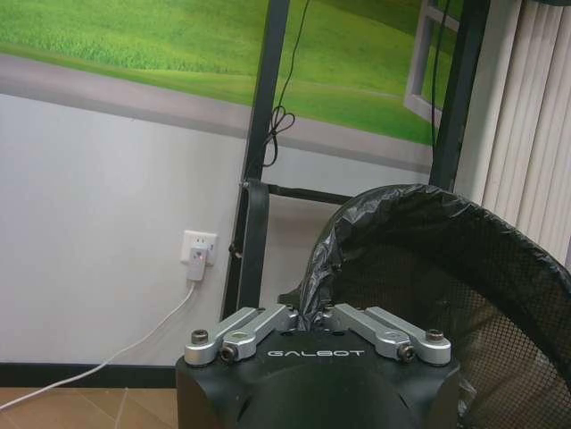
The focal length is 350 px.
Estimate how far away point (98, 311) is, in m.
0.889
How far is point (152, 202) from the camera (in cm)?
88.6
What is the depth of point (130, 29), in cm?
82.3
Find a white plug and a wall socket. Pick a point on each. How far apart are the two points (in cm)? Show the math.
White plug: pixel (197, 261), depth: about 89.8 cm
Wall socket: pixel (191, 237), depth: about 91.6 cm
Gap across the image: about 6.4 cm
Depth gap = 91.6 - 89.8 = 1.8 cm
Straight-line distance = sqrt(gap across the image^2 + depth gap^2) = sqrt(6.4^2 + 1.8^2) = 6.6 cm
